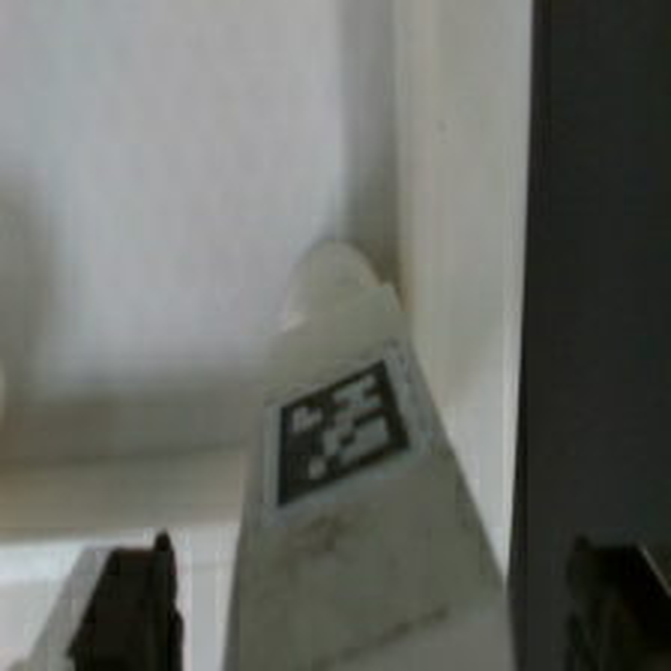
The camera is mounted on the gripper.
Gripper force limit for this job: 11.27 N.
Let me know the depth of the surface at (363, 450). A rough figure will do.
8 centimetres
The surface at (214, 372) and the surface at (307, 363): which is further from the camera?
The surface at (214, 372)
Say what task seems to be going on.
The gripper seems to be positioned around a pale, tapered piece with a black-and-white square marker, perhaps to grasp or place it, though the exact task isn't clear.
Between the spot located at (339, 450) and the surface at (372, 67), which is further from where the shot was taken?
The surface at (372, 67)
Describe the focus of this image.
Soft and blurry.
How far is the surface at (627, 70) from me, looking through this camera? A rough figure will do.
14 centimetres
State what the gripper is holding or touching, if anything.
It's unclear whether the gripper is touching anything, as only its dark fingertips show at the bottom edge.
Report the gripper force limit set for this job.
11.27 N
